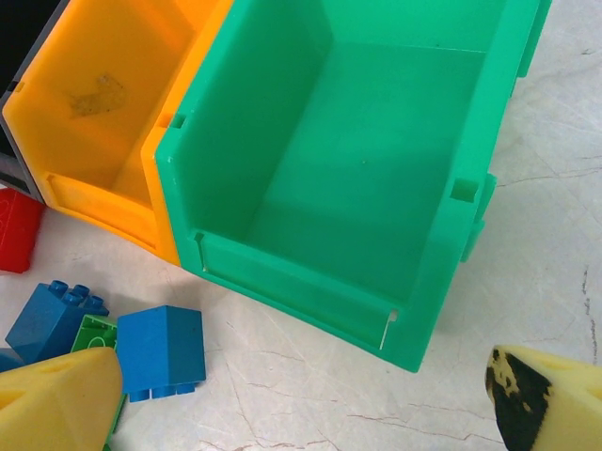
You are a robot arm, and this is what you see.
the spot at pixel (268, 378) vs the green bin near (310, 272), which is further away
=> the spot at pixel (268, 378)
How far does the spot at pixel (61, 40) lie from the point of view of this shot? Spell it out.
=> twenty-one centimetres
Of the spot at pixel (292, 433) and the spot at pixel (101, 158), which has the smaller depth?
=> the spot at pixel (292, 433)
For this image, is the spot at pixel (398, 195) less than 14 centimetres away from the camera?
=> no
